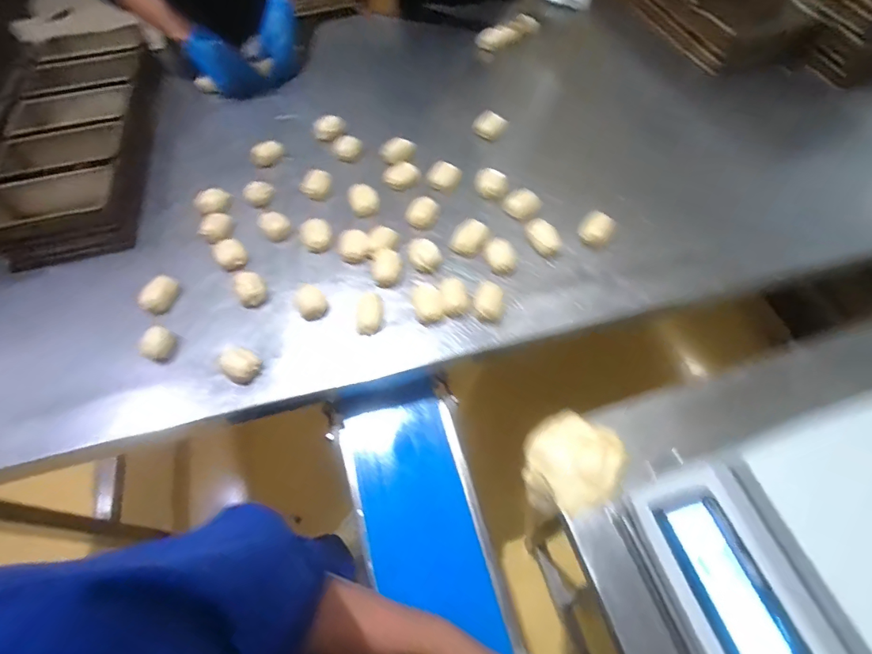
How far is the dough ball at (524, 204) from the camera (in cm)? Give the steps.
Edges: (510, 192), (534, 216)
Physical span ~ 6.0 cm
Apparent span = sqrt((534 - 510)**2 + (216 - 192)**2) = 34 px
Focal length ~ 440 px
Depth = focal length * physical span / apparent span = 440 * 6.0 / 34 = 77.6 cm
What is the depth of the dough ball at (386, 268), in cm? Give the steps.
Edges: (386, 248), (386, 287)
Physical span ~ 6.4 cm
Apparent span = 287 - 248 = 39 px
Depth = focal length * physical span / apparent span = 440 * 6.4 / 39 = 72.2 cm
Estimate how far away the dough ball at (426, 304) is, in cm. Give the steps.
Edges: (427, 283), (427, 325)
Physical span ~ 6.4 cm
Apparent span = 325 - 283 = 42 px
Depth = focal length * physical span / apparent span = 440 * 6.4 / 42 = 67.0 cm
